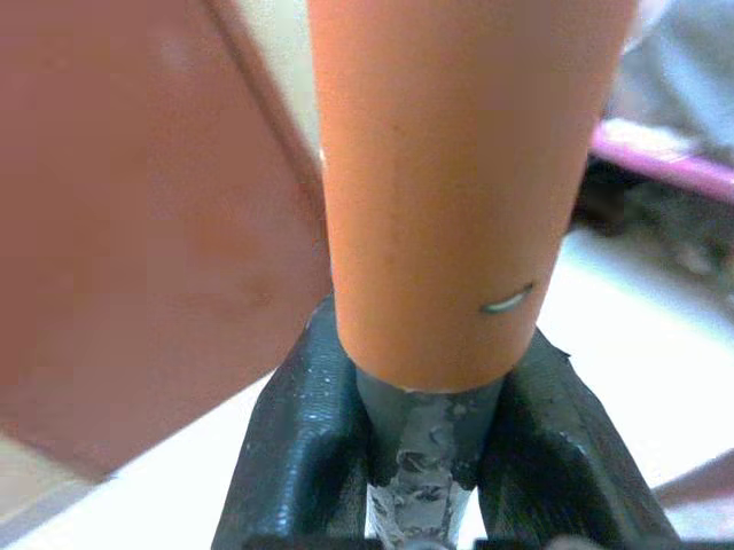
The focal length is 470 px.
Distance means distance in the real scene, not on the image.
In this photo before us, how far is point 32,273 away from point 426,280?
98.0 cm

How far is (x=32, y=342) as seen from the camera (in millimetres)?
870

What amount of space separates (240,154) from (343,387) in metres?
0.871

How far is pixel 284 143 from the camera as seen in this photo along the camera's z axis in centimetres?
88.8

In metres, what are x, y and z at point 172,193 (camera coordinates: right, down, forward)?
(-0.365, -0.155, 0.846)

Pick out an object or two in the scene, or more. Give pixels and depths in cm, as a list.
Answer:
- orange broom handle (459,185): 5.0 cm

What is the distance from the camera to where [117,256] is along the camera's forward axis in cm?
85.9

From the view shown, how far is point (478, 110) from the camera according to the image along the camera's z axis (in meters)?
0.045

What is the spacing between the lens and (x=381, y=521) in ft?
0.267

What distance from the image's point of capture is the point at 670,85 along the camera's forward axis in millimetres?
690

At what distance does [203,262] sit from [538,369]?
93.5 cm

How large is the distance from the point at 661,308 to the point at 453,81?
3.350 ft

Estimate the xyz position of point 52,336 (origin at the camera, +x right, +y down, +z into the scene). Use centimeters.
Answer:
(-61.0, 11.1, 88.0)

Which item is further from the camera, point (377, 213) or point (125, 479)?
point (125, 479)

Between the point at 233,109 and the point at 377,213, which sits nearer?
the point at 377,213

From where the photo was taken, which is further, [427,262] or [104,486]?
[104,486]

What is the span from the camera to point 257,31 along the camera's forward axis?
2.587 feet

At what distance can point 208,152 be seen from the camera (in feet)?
2.762
